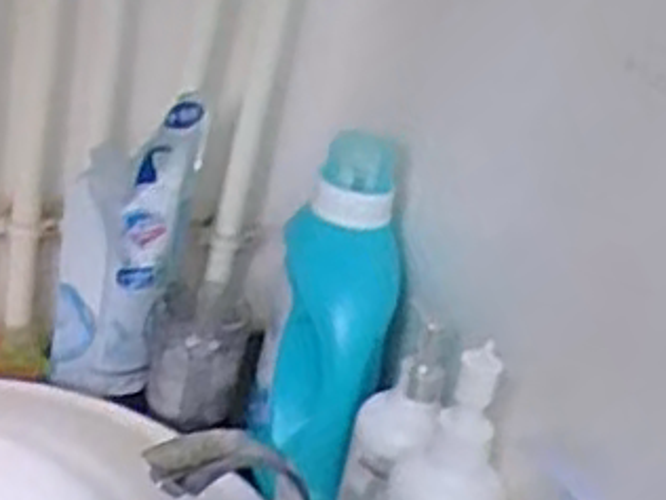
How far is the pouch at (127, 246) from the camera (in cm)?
103.7
